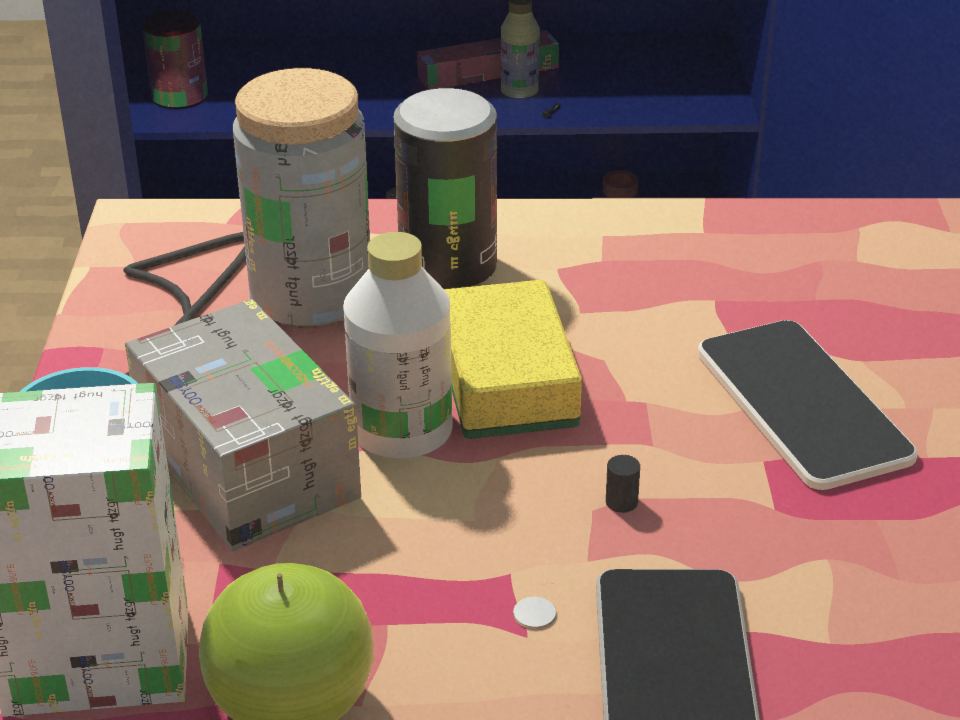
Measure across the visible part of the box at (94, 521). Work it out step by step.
True size ≈ 16.4 cm
Endpoints: (94, 387), (94, 708)
Apparent size = 708 − 387 = 321 px
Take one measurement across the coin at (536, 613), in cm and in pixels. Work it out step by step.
True size ≈ 2.2 cm
Endpoints: (513, 613), (555, 613)
Apparent size = 555 − 513 = 42 px
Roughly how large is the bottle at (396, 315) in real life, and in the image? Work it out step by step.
True size ≈ 13.5 cm
Endpoints: (395, 232), (400, 457)
Apparent size = √((400 − 395)² + (457 − 232)²) = 225 px
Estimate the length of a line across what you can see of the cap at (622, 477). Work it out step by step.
True size ≈ 3.3 cm
Endpoints: (621, 512), (624, 455)
Apparent size = √((624 − 621)² + (512 − 455)²) = 57 px
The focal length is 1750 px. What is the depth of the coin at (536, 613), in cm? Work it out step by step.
Distance = focal length × true size ÷ apparent size = 1750 × 2.2 ÷ 42 = 91.7 cm
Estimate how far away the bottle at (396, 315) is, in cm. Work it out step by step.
Distance = focal length × true size ÷ apparent size = 1750 × 13.5 ÷ 225 = 105.0 cm
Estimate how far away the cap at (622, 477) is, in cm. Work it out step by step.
Distance = focal length × true size ÷ apparent size = 1750 × 3.3 ÷ 57 = 101.3 cm
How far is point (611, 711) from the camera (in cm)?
85.6
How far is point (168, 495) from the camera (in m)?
0.861
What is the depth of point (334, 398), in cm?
96.1
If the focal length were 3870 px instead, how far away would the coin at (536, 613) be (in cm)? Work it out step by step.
Distance = focal length × true size ÷ apparent size = 3870 × 2.2 ÷ 42 = 202.7 cm
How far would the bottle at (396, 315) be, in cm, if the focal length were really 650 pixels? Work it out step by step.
Distance = focal length × true size ÷ apparent size = 650 × 13.5 ÷ 225 = 39.0 cm
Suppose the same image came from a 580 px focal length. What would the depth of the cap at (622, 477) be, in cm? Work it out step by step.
Distance = focal length × true size ÷ apparent size = 580 × 3.3 ÷ 57 = 33.6 cm
